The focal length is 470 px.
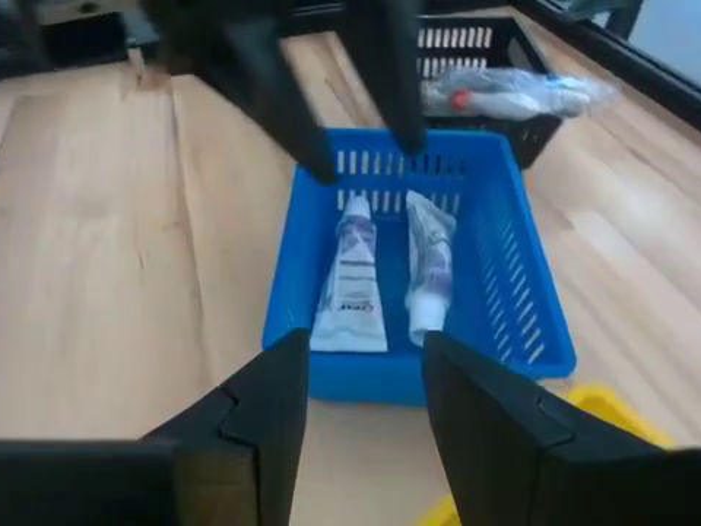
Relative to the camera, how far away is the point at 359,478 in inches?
7.73

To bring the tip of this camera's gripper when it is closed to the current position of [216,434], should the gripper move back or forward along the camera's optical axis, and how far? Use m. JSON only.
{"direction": "back", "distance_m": 0.051}

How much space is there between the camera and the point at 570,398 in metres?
0.165

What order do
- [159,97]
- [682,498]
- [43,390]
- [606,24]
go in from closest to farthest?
[682,498] → [43,390] → [159,97] → [606,24]

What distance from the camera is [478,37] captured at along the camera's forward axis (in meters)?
0.406

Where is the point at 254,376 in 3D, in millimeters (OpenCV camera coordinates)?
(-16, 18, 76)

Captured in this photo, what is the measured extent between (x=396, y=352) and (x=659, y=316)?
14.3 cm

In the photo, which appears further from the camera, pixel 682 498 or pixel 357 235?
pixel 357 235

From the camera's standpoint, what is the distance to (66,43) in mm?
161

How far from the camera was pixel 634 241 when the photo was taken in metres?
0.293

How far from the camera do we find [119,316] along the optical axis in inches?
9.85

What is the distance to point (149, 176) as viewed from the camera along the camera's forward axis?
1.093 feet

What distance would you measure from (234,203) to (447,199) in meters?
0.138

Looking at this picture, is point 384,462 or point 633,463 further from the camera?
point 384,462

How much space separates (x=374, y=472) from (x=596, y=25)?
1.557 feet

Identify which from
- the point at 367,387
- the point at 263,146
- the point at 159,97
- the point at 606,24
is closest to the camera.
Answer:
the point at 367,387

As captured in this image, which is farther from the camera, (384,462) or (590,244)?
(590,244)

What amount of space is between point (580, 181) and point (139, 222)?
0.297 meters

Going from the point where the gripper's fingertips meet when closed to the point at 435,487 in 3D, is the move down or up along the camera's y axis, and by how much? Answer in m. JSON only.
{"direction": "down", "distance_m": 0.072}

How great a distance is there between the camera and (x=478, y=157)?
27.1cm

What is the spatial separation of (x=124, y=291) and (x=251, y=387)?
220mm

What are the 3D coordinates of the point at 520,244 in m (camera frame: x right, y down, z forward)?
(0.078, -0.008, 0.221)

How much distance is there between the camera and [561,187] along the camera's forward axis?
0.328 meters

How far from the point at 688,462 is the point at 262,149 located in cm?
34.4

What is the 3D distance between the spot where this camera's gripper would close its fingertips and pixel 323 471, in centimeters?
11.3

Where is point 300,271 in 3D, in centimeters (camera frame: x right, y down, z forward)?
(-2.4, 0.4, 22.3)

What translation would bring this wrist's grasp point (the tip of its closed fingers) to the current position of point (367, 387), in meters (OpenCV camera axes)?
(0.001, 0.032, 0.086)
